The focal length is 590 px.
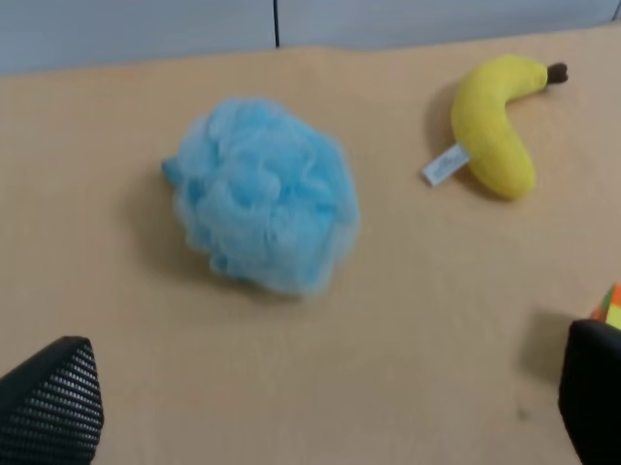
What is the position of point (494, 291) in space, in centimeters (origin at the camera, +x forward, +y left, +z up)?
(45.1, -13.7, -4.3)

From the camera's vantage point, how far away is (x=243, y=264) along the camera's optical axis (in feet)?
1.36

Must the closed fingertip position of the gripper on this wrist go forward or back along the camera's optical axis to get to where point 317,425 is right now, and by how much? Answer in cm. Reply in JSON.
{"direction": "forward", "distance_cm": 26.6}

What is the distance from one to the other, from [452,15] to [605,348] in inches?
24.35

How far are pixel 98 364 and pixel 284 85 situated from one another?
325mm

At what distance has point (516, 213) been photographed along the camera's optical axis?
1.633 feet

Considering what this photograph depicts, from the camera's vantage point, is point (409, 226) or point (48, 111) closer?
point (409, 226)

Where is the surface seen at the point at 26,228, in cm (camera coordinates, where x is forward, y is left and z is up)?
(48.0, 23.0, 0.5)

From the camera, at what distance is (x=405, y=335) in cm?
42.6

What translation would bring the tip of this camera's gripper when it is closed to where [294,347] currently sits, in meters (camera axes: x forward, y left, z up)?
(0.299, 0.017, -0.053)

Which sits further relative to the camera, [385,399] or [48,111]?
[48,111]

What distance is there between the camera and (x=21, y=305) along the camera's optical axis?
436mm

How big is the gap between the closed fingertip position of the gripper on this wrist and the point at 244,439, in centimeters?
28.4

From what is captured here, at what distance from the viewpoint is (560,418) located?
1.284 ft

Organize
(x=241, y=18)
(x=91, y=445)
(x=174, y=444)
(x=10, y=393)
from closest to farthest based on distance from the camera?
(x=10, y=393) < (x=91, y=445) < (x=174, y=444) < (x=241, y=18)

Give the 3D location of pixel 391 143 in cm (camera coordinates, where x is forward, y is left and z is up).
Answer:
(54.6, -7.2, 8.3)

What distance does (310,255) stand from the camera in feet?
1.33

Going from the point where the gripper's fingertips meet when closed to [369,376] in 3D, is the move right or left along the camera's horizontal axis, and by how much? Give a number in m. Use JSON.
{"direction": "right", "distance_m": 0.035}

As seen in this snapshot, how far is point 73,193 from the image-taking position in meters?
0.50

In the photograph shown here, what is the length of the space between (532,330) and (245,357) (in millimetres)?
206

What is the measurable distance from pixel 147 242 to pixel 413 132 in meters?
0.26

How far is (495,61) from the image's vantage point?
1.820ft

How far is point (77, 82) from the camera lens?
59.1cm

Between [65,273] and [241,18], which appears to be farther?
[241,18]

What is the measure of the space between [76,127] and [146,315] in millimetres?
221

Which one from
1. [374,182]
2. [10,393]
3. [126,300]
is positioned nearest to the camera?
[10,393]

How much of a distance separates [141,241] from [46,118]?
0.18m
